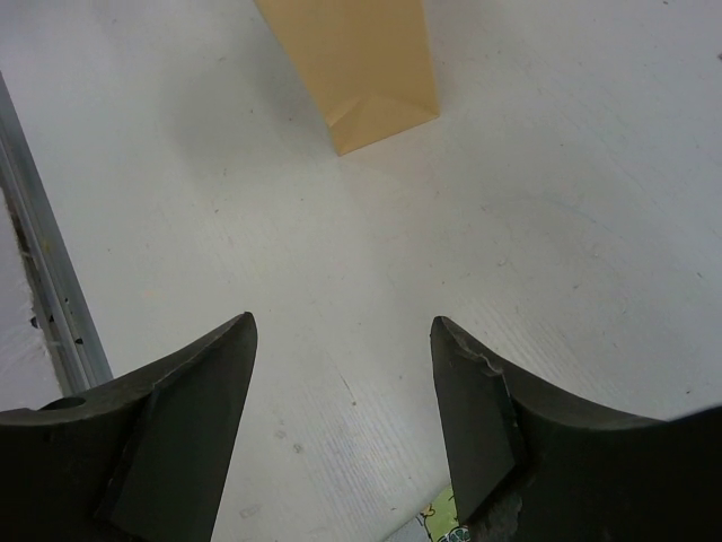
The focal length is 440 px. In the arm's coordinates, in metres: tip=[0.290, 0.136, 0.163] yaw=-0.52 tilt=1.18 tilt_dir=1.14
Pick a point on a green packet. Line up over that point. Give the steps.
Green packet: at (434, 524)
Where the gripper would land: (400, 365)
Offset right in the picture ≈ 0.018 m
Offset up in the picture ≈ -0.092 m
Picture right, in the arm's axes = (cos(yaw), sin(yaw)) = (cos(-0.52), sin(-0.52)) = (0.868, -0.497)
Picture up, in the arm's axes = (-sin(yaw), cos(yaw)) = (0.497, 0.868)
Move = offset right · picture right + offset up · picture up = 0.018 · (0.868, -0.497) + (-0.092) · (0.497, 0.868) = (-0.030, -0.089) m
Target = tip + move = (0.290, 0.136) + (-0.030, -0.089) = (0.260, 0.047) m
Distance to move = √((-0.030)² + (-0.089)²) = 0.094 m
Lined up before the move (within 0.02 m)? 0.094 ≥ 0.02, so no
